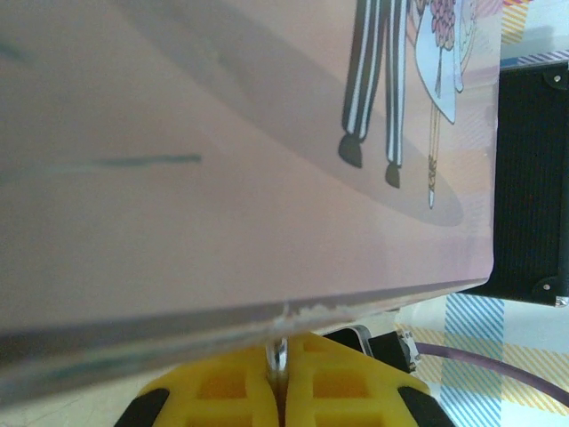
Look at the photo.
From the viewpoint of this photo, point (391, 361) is 20 cm away.
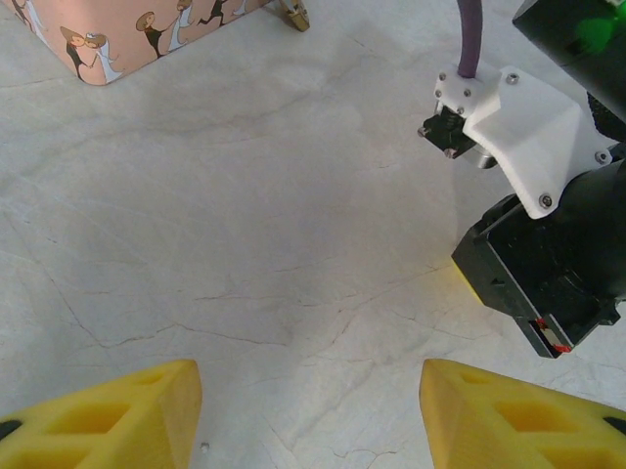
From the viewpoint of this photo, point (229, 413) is 19 cm away.
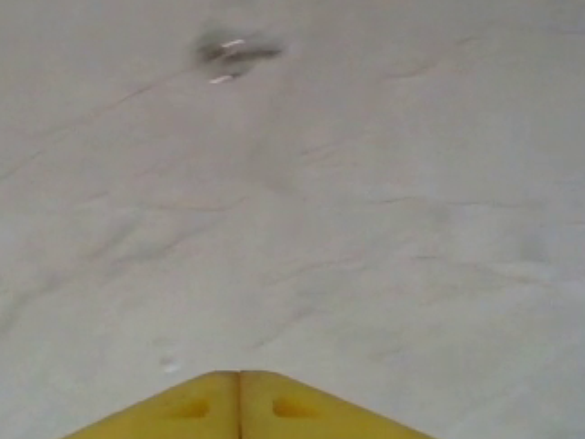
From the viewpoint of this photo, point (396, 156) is 29 cm away.
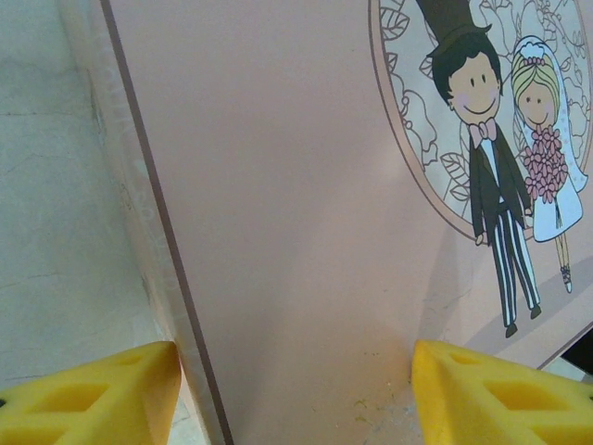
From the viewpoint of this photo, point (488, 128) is 11 cm away.
